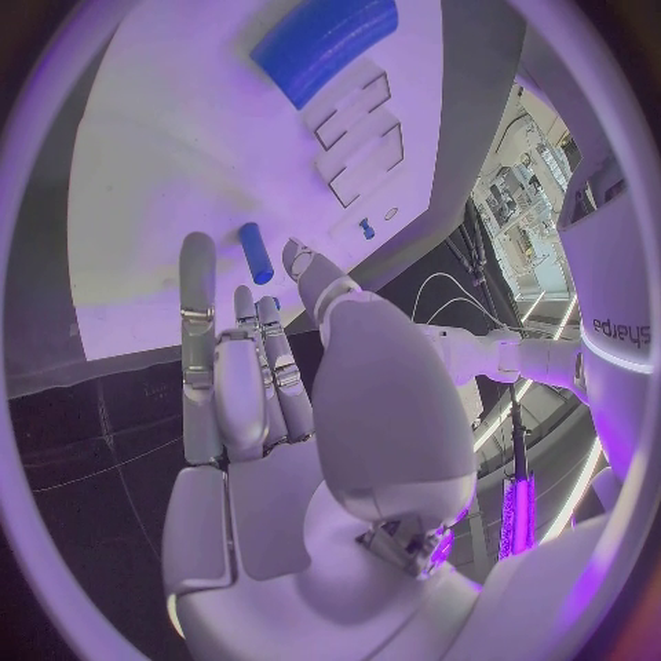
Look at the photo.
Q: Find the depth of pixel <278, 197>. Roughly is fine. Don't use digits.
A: Thirteen centimetres.
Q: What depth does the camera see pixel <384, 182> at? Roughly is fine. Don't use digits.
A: Seventeen centimetres.
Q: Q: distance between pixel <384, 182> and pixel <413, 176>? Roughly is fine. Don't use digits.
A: Five centimetres.
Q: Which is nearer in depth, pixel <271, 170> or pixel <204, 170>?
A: Pixel <204, 170>.
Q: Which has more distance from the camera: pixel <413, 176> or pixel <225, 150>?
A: Pixel <413, 176>.
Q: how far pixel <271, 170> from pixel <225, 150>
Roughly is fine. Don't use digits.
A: Four centimetres.
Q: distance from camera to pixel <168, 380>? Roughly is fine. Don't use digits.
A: Fifty-seven centimetres.
